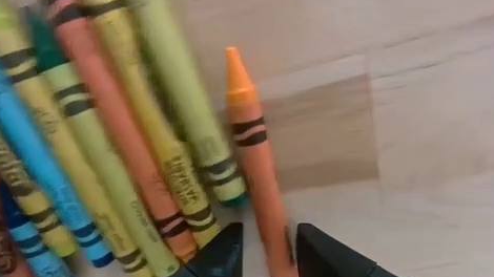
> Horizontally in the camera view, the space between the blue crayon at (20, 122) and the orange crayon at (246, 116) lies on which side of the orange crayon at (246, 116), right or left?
left
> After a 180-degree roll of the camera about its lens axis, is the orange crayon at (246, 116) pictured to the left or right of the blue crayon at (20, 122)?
left
